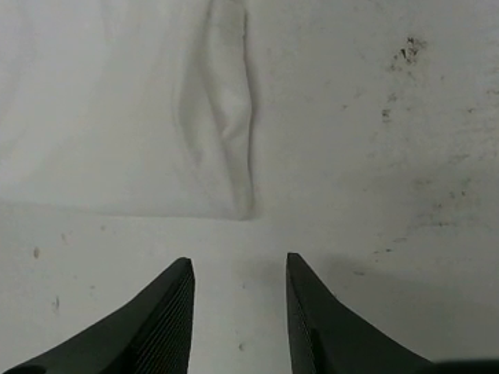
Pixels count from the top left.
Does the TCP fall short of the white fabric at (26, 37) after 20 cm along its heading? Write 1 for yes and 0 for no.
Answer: 0
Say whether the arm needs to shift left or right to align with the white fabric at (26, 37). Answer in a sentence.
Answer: With respect to the fingers, the white fabric at (26, 37) is located on the left.
